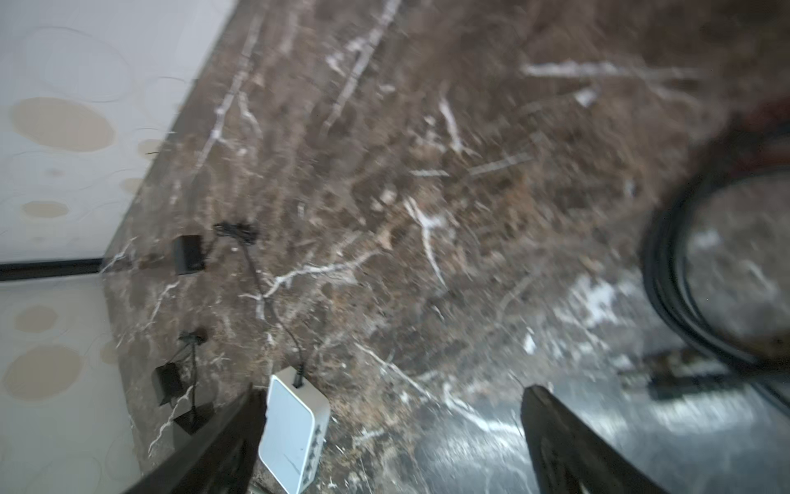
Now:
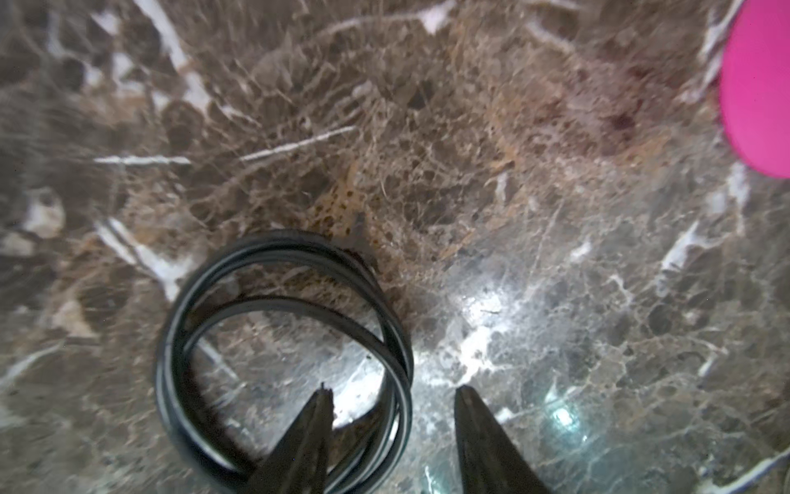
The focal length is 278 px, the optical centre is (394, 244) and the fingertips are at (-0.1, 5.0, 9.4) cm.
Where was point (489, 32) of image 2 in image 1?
[623, 98]
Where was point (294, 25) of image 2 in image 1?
[504, 110]
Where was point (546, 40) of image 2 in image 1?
[670, 98]
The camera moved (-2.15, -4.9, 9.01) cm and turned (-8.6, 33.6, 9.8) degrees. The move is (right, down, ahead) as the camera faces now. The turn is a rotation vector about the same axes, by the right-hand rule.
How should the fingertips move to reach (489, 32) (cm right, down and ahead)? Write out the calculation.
Same point in image 1: (623, 98)
Lens distortion: small
Without the rotation = (623, 98) rotated by (8.6, -33.6, -9.8) degrees = (407, 60)
Disparity in x = 407 − 489 = -82 px
Pixels from centre = 407 − 394 = 13 px
Depth = (focal length × move right − pixels from centre × move ahead) ÷ disparity = (278 × (-2.15) − 13 × 9.01) ÷ (-82) = (-597.7 − 117.13) ÷ (-82) = -714.83 ÷ (-82) = 8.7 cm
Right of the camera ≈ 3.0 cm
Down from the camera ≈ -6.2 cm
From the fingertips = (right, down, depth) − fingertips = (3.0, -6.2, 8.7) − (-0.1, 5.0, 9.4) = (3.1, -11.2, -0.7) cm
If I closed now, would that point be between the fingertips? no
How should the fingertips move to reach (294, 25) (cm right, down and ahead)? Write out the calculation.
Same point in image 1: (504, 110)
Lens distortion: small, but non-square pixels can throw off triangulation
Estimated depth ≈ 8.6 cm
Right of the camera ≈ -3.1 cm
Down from the camera ≈ -6.3 cm
From the fingertips = (right, down, depth) − fingertips = (-3.1, -6.3, 8.6) − (-0.1, 5.0, 9.4) = (-3.0, -11.3, -0.8) cm
If I closed now, would that point be between the fingertips? no
